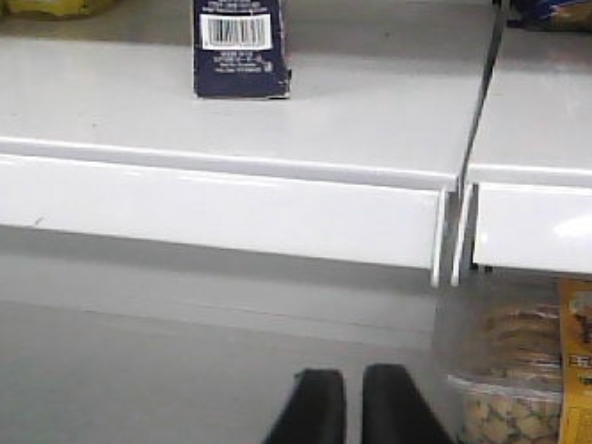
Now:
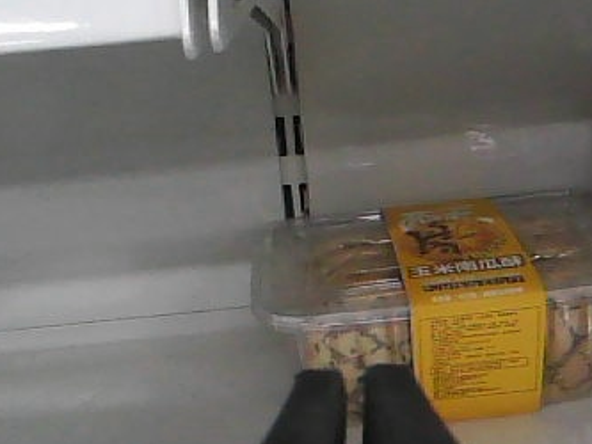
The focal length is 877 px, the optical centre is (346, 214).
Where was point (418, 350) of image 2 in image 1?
[565, 428]
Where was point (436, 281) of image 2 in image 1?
[591, 375]
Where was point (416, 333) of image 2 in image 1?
[566, 414]
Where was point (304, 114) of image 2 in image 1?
hidden
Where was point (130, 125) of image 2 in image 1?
hidden
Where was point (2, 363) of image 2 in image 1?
[221, 337]
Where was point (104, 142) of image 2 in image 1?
hidden
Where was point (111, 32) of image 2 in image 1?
[384, 257]
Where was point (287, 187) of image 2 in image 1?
hidden
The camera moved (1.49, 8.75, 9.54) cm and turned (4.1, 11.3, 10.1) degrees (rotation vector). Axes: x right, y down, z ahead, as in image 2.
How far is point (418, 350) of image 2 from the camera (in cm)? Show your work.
In image 1: (565, 428)
Lens distortion: small
Without the rotation = (565, 428) rotated by (-4.1, -11.3, -10.1) degrees = (430, 461)
Parallax in y = 461 − 350 = 111 px
Pixels from centre = 461 − 214 = 247 px
Depth = (focal length × move down − pixels from centre × move ahead) / parallax = (877 × 8.75 − 247 × 9.54) / 111 = (7673.75 − 2356.38) / 111 = 5317.37 / 111 = 47.9 cm
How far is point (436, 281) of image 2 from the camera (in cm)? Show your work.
In image 1: (591, 375)
Lens distortion: small
Without the rotation = (591, 375) rotated by (-4.1, -11.3, -10.1) degrees = (444, 404)
Parallax in y = 404 − 281 = 123 px
Pixels from centre = 404 − 214 = 190 px
Depth = (focal length × move down − pixels from centre × move ahead) / parallax = (877 × 8.75 − 190 × 9.54) / 123 = (7673.75 − 1812.6) / 123 = 5861.15 / 123 = 47.7 cm
